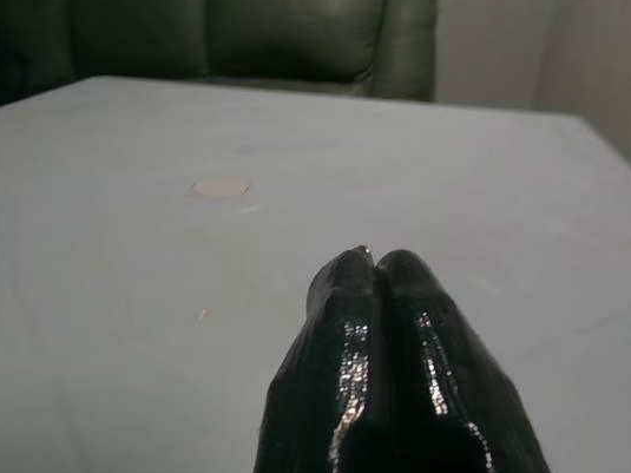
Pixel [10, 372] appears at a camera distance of 22cm.
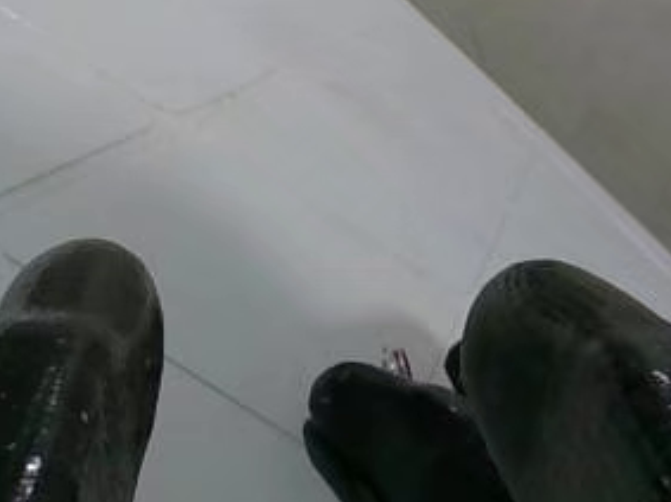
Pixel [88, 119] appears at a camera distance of 27cm.
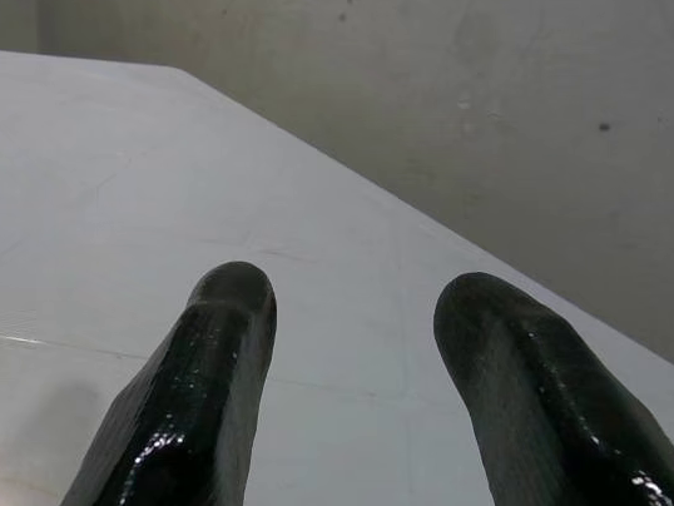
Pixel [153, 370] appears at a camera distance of 6cm.
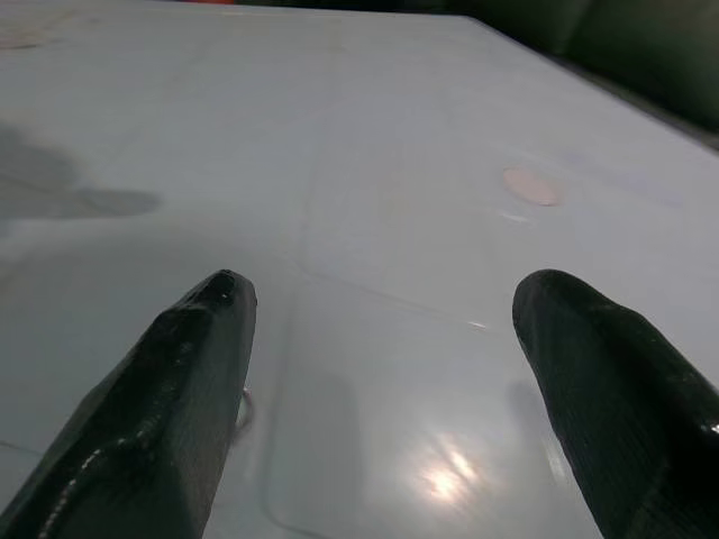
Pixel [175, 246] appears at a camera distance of 19cm.
